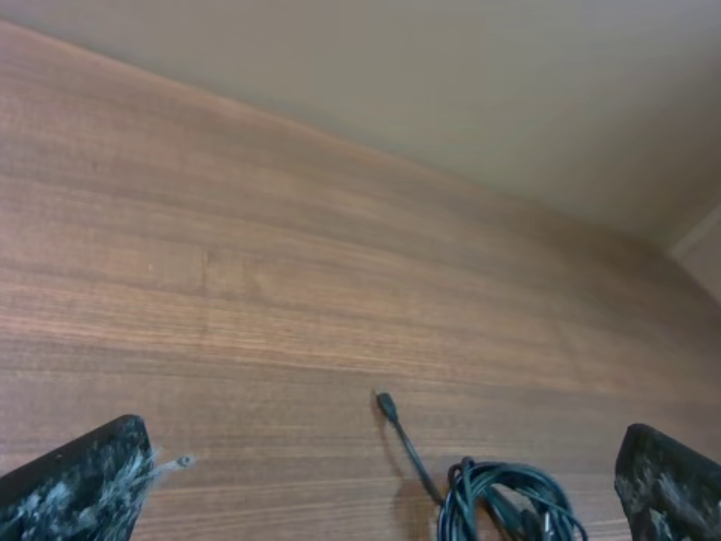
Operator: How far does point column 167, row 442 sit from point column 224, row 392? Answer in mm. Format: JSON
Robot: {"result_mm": 44}
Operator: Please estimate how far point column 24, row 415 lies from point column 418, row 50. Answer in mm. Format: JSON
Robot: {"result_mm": 552}
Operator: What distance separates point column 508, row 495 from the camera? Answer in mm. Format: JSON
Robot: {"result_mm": 322}
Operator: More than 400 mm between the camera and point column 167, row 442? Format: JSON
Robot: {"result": false}
